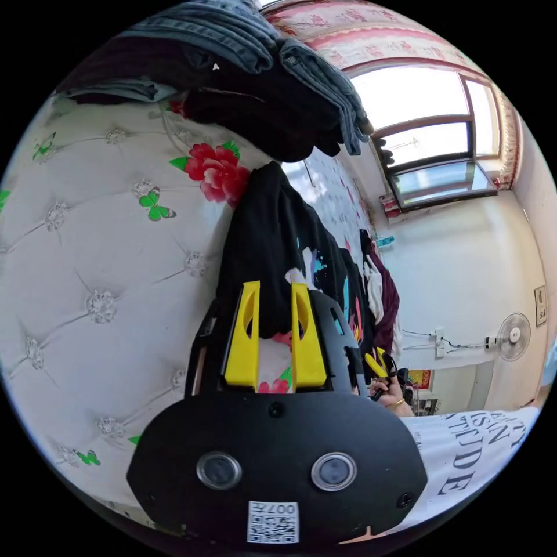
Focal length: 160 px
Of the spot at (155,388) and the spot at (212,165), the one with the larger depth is the spot at (212,165).
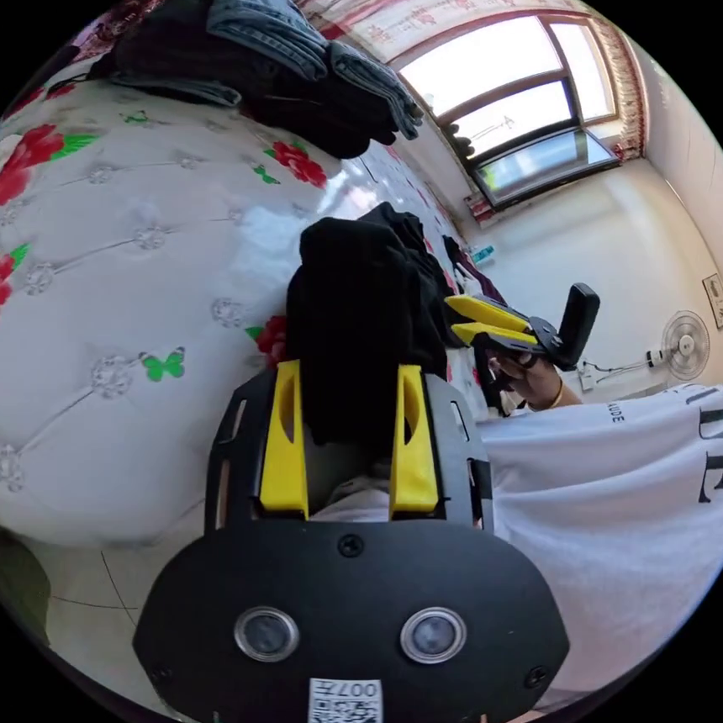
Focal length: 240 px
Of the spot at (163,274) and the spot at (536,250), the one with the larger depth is the spot at (536,250).
